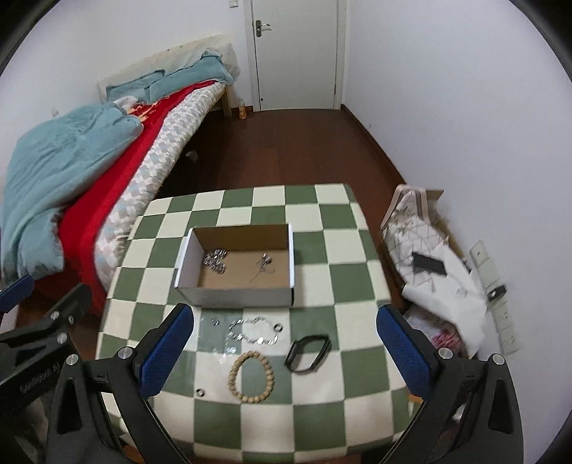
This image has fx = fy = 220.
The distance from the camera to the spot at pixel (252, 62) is 60.4 inches.
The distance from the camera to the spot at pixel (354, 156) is 55.0 inches.
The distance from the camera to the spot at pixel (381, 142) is 51.8 inches.
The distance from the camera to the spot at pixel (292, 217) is 18.1 inches.
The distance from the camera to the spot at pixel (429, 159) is 32.8 inches.
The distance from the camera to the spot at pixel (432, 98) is 26.4 inches.
